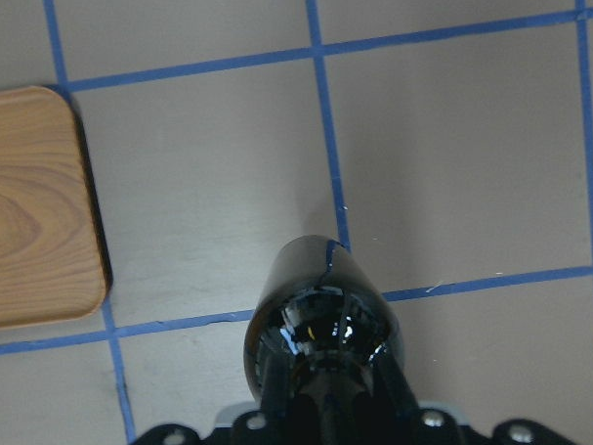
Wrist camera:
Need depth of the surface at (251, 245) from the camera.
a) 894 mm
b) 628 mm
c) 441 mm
c) 441 mm
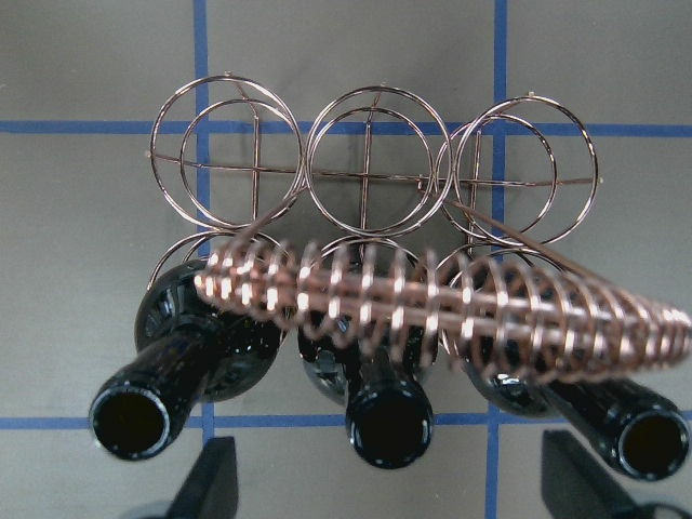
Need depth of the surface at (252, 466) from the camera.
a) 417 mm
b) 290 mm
a) 417 mm
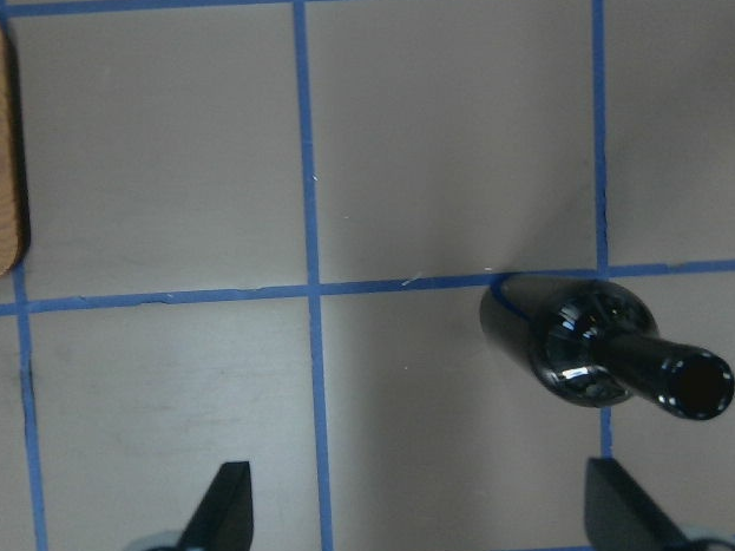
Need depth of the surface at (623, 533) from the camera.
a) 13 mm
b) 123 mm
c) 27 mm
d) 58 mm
b) 123 mm
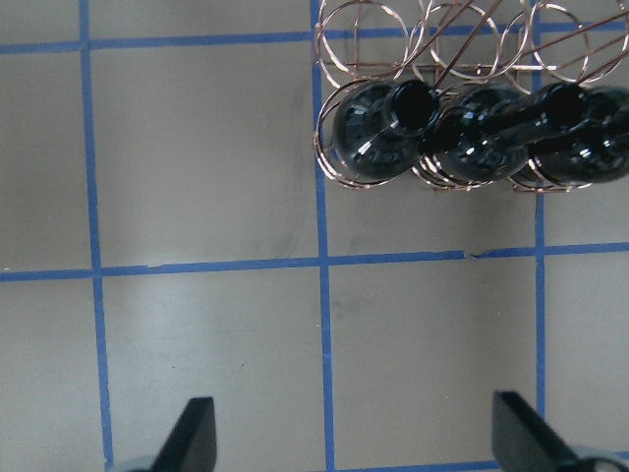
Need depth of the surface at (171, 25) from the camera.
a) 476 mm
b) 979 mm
a) 476 mm
